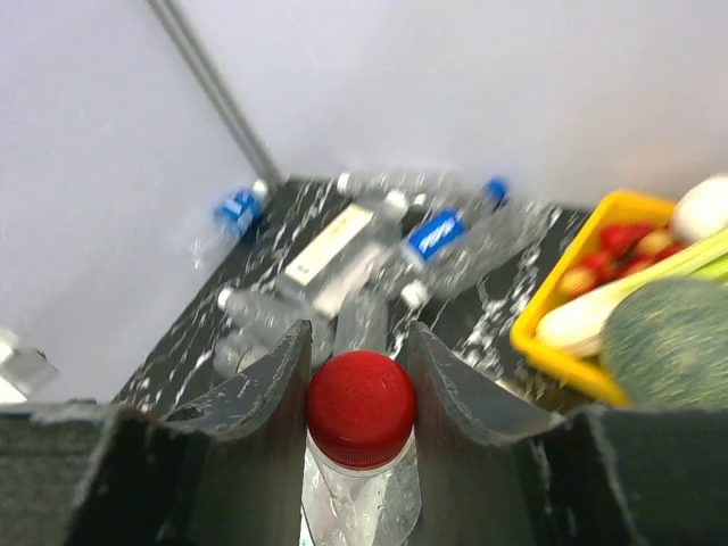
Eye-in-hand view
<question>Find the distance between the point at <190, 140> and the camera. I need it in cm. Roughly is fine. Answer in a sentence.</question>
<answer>Looking through the camera, the point at <190, 140> is about 76 cm away.</answer>
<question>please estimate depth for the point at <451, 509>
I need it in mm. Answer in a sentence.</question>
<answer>Seen from the camera, the point at <451, 509> lies at a depth of 79 mm.</answer>
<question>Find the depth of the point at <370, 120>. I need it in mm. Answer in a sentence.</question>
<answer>From the lens, the point at <370, 120> is about 679 mm away.</answer>
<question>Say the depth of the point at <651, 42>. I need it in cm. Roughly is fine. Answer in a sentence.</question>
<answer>Measured from the camera, the point at <651, 42> is 42 cm away.</answer>
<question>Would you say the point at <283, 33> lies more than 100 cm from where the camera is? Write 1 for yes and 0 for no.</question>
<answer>0</answer>
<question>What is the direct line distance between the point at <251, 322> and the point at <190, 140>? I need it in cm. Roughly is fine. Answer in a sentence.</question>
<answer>The segment joining the point at <251, 322> and the point at <190, 140> has a length of 36 cm.</answer>
